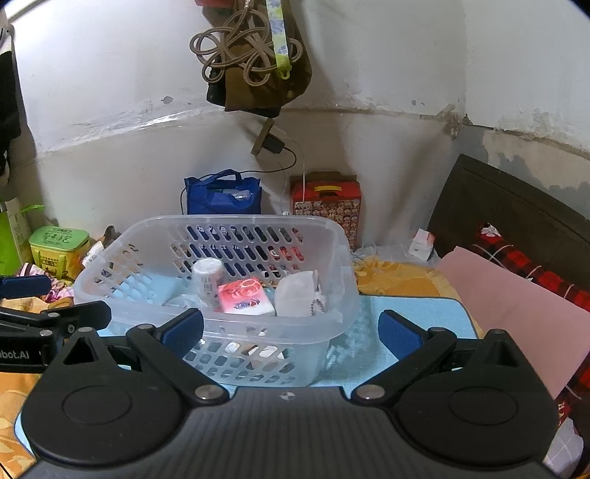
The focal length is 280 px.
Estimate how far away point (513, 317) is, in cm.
52.7
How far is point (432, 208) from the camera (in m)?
1.134
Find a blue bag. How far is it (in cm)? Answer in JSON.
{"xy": [223, 193], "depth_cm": 82.1}
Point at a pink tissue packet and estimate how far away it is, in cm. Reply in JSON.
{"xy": [245, 299], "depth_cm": 30.5}
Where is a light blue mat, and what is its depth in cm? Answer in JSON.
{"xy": [429, 312], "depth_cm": 35.5}
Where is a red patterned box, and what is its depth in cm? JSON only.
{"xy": [326, 206], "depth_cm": 98.8}
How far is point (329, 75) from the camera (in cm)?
80.6
